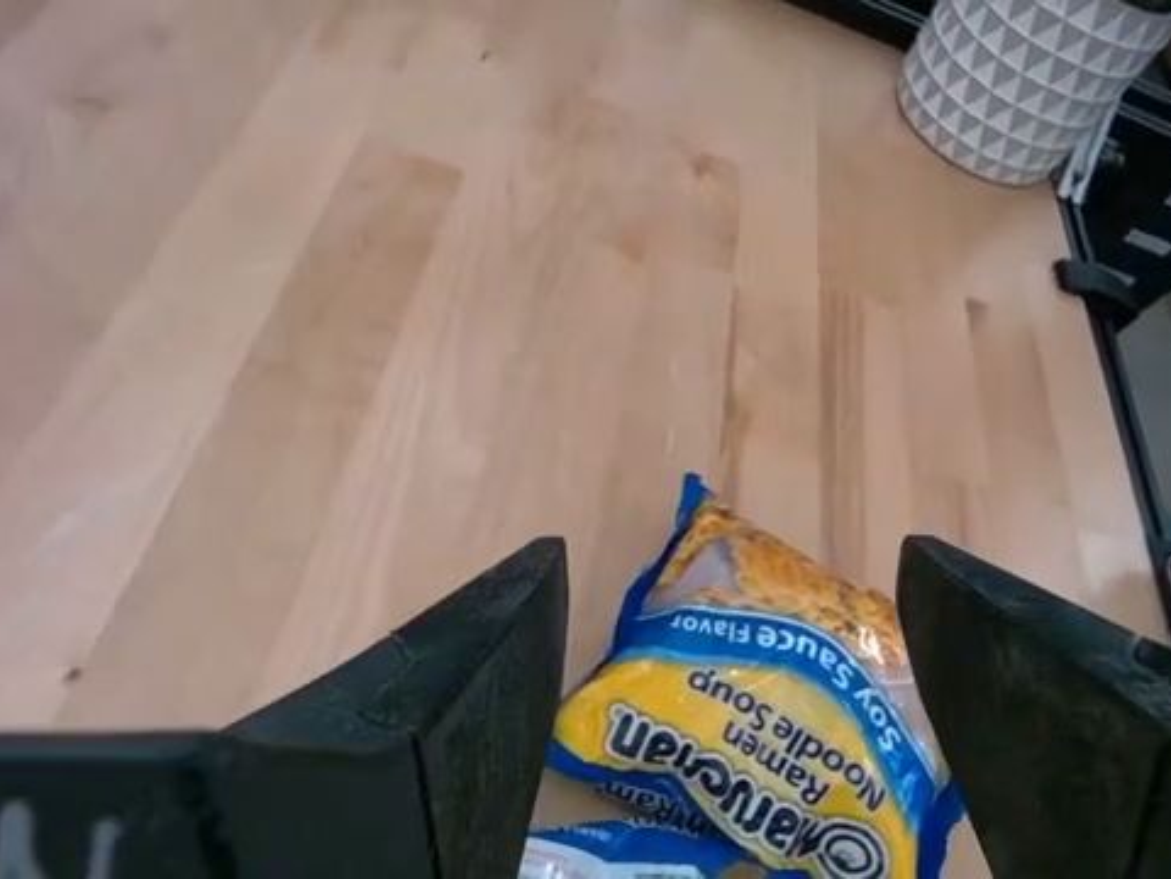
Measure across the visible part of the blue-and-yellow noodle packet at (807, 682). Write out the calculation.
Physical size ≈ 9.0 cm
Edge pixels: (726, 833), (859, 588)
Apparent size = √((859 − 726)² + (833 − 588)²) = 279 px
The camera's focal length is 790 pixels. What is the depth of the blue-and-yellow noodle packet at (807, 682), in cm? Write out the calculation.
Depth = focal length × physical size / apparent size = 790 × 9.0 / 279 = 25.5 cm
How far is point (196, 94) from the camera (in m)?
0.345
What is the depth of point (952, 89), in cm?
49.9
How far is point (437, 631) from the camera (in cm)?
7.7
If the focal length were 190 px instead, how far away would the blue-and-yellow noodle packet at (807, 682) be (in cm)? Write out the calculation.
Depth = focal length × physical size / apparent size = 190 × 9.0 / 279 = 6.1 cm
